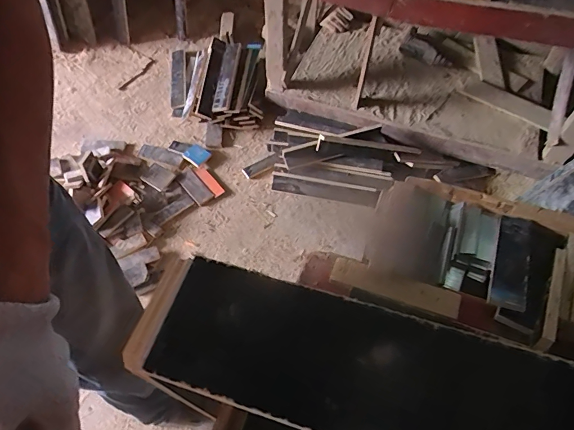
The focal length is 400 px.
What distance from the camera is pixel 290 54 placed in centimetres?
168.7

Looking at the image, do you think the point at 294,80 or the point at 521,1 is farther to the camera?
the point at 294,80

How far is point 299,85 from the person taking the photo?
5.344 ft

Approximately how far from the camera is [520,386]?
17.9 centimetres

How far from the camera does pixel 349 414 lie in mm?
173

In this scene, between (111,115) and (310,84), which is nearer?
(310,84)

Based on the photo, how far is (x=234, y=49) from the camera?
1.820 meters

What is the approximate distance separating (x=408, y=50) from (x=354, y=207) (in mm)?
778

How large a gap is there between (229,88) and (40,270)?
1480 millimetres

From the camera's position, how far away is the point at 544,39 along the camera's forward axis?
109.6cm

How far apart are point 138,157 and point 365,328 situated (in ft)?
5.262

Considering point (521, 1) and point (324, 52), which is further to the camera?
point (324, 52)

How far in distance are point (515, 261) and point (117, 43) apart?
206.5 centimetres

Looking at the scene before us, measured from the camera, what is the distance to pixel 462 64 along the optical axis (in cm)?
172.9

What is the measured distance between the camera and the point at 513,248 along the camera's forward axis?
640 millimetres

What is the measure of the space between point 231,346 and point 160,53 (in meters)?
2.081

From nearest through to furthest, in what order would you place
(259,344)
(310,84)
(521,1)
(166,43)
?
(259,344) < (521,1) < (310,84) < (166,43)

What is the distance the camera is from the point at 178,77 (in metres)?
1.847

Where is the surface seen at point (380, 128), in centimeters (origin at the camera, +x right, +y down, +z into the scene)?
(35.8, -33.4, 155.2)

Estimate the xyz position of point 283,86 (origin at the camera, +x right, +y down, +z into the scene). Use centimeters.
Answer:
(-1.5, -52.0, 164.2)

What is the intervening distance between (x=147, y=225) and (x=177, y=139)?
16.75 inches

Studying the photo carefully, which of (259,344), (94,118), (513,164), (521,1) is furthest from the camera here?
(94,118)

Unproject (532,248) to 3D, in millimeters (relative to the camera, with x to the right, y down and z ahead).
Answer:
(389, 53, 640)
